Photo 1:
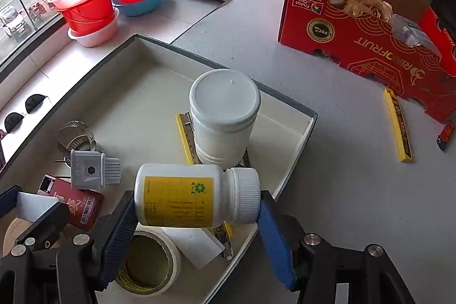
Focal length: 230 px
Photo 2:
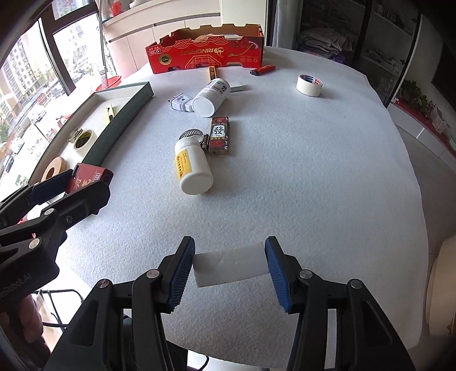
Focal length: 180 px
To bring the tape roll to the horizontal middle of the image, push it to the left.
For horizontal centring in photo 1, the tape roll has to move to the right.
